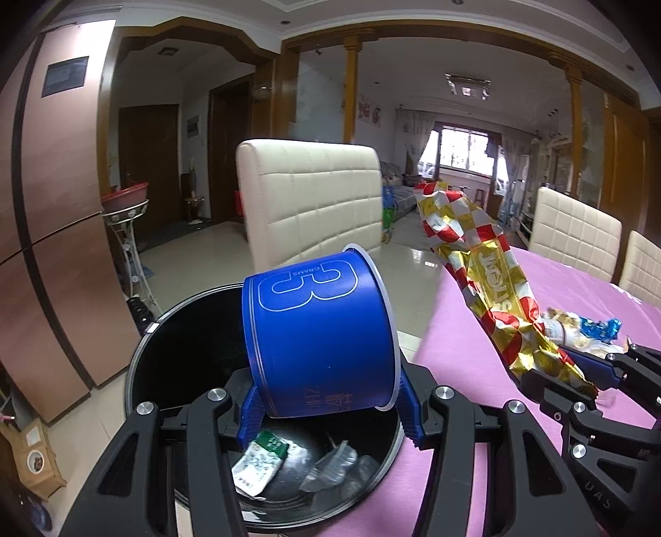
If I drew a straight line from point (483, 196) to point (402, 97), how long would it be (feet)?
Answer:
about 8.9 ft
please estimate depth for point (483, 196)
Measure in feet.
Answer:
about 15.1 ft
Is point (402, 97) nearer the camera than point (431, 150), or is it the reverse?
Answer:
point (402, 97)
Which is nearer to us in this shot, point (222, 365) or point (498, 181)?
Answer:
point (222, 365)
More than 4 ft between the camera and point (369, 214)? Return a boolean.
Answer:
false
